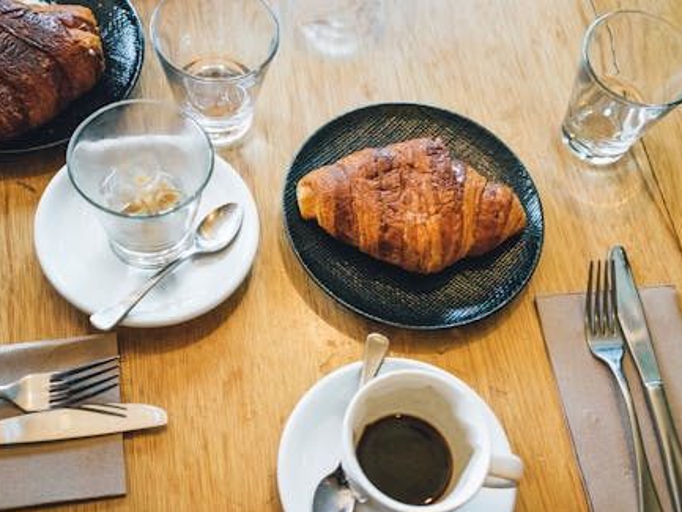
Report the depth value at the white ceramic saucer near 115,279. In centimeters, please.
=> 74.4cm.
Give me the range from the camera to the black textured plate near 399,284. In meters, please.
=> 0.773m.
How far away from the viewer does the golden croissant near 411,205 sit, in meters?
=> 0.772m.
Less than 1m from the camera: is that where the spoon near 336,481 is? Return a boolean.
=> True
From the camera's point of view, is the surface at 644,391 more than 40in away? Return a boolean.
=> False
